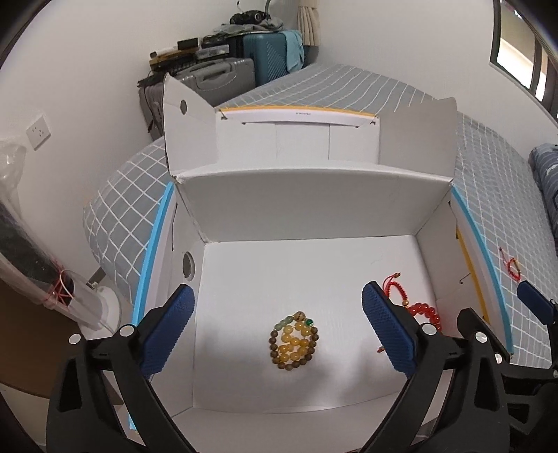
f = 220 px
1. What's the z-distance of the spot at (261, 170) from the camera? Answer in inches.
The z-distance from the camera to the spot at (261, 170) is 7.8 in.
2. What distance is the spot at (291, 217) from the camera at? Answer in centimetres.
Seen from the camera, the spot at (291, 217) lies at a depth of 25.5 cm.
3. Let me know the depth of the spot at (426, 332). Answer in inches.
The depth of the spot at (426, 332) is 2.4 in.
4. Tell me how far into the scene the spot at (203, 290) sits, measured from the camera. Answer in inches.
The spot at (203, 290) is at a depth of 9.9 in.
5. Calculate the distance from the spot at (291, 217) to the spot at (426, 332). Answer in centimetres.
The segment joining the spot at (291, 217) and the spot at (426, 332) has a length of 20.5 cm.
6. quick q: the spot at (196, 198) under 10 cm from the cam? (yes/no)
No.
